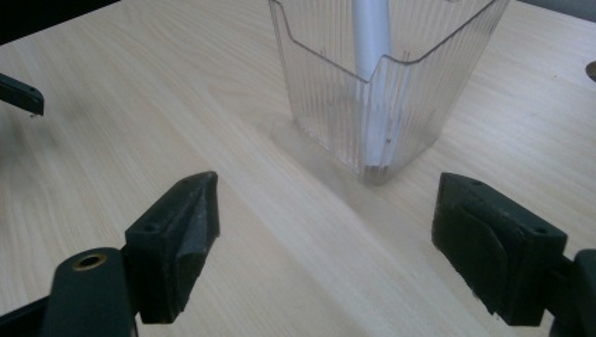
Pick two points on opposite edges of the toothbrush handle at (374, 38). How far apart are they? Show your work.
Real span ≈ 2.2 cm
Endpoints: (355, 40), (390, 38)
Span in pixels = √((390 − 355)² + (40 − 38)²) = 35 px
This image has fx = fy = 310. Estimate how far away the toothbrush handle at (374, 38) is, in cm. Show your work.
Depth = focal length × real span / span in pixels = 310 × 2.2 / 35 = 19.5 cm
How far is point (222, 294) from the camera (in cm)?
18.5
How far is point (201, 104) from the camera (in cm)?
29.0
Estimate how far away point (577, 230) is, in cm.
19.1
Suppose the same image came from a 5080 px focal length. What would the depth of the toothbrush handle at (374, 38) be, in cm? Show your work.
Depth = focal length × real span / span in pixels = 5080 × 2.2 / 35 = 319.3 cm
